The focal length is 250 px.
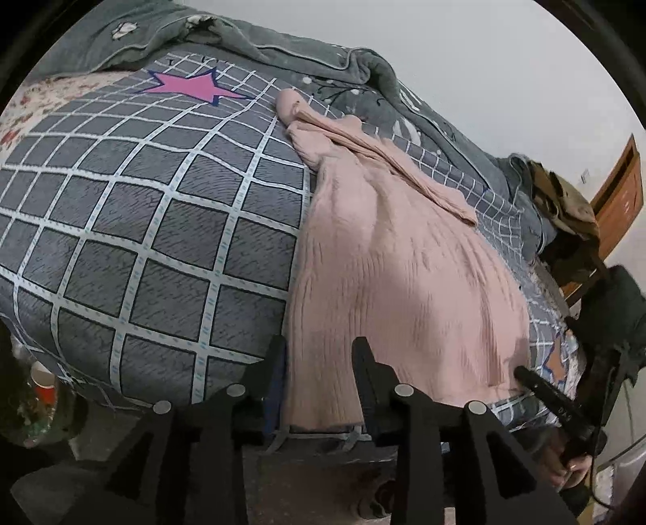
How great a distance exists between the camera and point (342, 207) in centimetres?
16.7

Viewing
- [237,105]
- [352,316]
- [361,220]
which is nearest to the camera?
[352,316]

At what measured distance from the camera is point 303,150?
0.680 feet

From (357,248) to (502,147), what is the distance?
1.182m

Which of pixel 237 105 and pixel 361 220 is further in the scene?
pixel 237 105

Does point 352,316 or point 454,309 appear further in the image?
point 454,309

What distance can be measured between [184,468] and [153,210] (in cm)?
12.2

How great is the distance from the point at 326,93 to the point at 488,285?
19.51 inches

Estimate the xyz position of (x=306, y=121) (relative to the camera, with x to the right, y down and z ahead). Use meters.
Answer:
(-0.016, -0.191, 0.254)

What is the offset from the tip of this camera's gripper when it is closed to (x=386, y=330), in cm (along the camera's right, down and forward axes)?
(3.9, -0.7, 0.5)

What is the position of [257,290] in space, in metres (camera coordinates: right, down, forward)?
(-0.033, 0.005, 0.129)

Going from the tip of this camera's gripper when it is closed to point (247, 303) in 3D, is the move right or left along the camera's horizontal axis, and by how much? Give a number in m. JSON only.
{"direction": "left", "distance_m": 0.037}

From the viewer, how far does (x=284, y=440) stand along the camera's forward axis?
0.350 feet

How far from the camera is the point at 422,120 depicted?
0.499m

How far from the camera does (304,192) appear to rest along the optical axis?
16.9cm

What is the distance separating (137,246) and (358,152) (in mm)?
255

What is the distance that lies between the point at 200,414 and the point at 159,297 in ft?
0.214

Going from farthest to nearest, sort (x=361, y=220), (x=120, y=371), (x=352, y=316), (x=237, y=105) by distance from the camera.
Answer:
(x=237, y=105)
(x=361, y=220)
(x=352, y=316)
(x=120, y=371)

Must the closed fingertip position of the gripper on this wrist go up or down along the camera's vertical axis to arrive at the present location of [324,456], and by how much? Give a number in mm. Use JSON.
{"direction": "down", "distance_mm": 63}

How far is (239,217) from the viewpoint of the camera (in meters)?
0.135

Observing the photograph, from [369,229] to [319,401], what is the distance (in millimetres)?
116

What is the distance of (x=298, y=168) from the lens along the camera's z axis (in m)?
0.187

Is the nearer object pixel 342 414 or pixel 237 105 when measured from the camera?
pixel 342 414

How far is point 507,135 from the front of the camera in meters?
0.733

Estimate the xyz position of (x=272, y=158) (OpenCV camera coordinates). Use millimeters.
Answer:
(-37, -98, 180)

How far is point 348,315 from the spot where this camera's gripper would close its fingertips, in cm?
2.3

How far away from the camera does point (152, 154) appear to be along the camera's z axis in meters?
0.120
